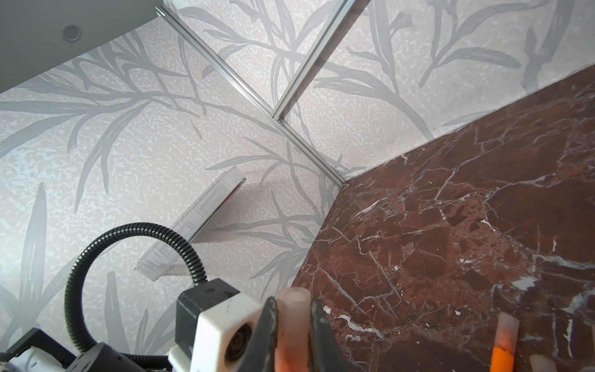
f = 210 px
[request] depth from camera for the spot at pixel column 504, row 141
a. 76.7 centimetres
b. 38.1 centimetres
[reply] b
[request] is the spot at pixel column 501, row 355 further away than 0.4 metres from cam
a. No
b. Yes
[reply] a
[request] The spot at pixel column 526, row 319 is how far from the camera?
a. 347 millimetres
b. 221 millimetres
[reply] b
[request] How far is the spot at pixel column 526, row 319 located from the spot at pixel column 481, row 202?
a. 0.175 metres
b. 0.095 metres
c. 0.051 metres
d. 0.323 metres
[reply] a
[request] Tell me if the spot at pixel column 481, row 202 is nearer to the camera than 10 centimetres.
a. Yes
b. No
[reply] b
